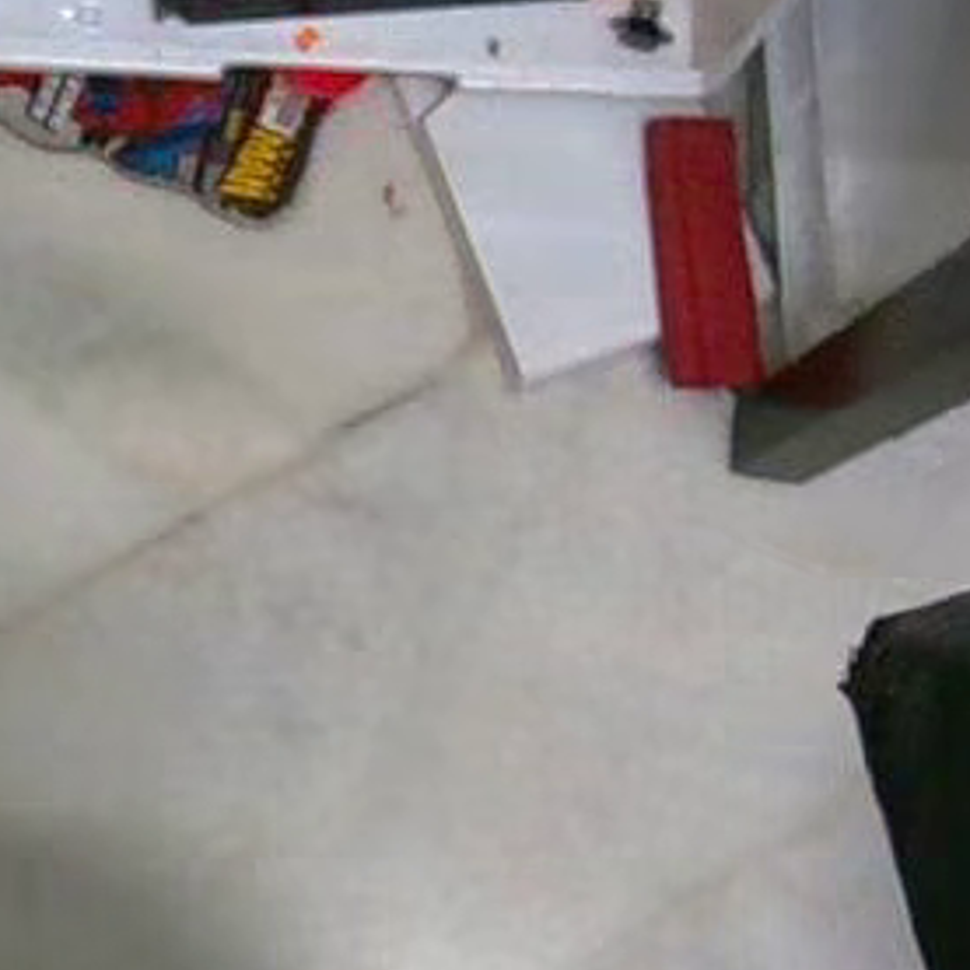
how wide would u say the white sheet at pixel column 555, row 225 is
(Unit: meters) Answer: 0.095 m
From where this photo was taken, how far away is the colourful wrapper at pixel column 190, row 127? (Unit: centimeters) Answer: 69.6 cm
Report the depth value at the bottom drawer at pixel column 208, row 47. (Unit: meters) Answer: 0.659 m
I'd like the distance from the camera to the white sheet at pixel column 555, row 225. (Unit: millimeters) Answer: 693 mm
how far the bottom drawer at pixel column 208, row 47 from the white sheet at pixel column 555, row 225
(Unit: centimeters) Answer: 18.8 cm
